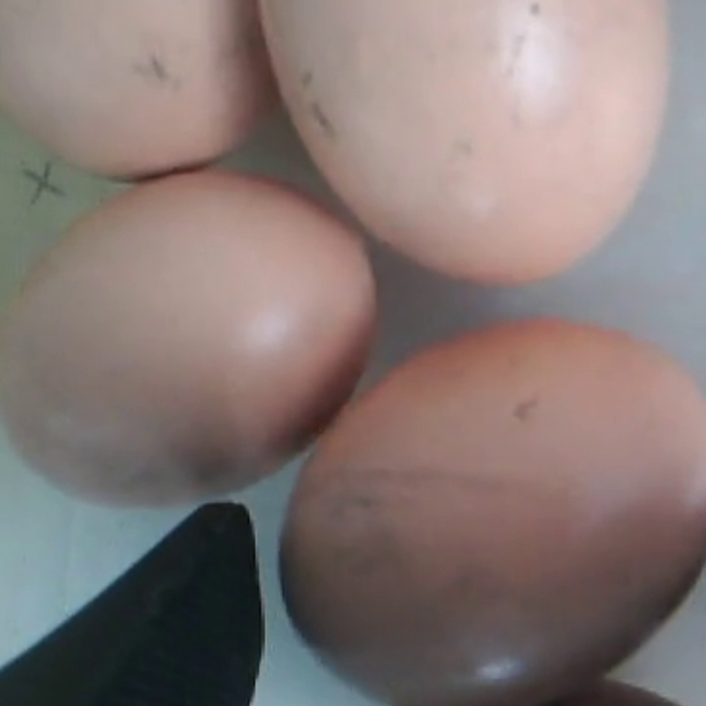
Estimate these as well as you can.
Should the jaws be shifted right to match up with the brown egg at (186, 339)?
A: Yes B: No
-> B
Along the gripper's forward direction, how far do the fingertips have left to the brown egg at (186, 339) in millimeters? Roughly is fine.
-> 5 millimeters
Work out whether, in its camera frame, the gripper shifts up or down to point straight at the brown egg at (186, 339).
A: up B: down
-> A
